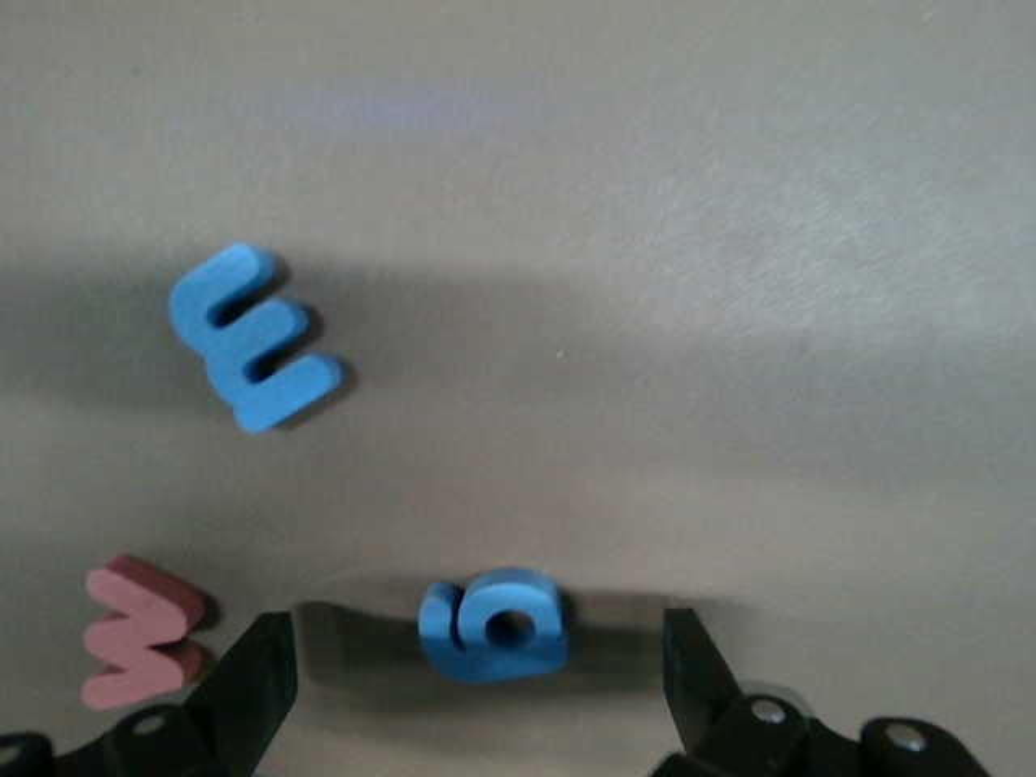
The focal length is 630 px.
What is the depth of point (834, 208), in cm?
13.5
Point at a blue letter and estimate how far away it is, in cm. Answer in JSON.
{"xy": [492, 625], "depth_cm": 14.8}
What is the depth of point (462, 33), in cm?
13.1
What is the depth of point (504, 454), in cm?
14.4
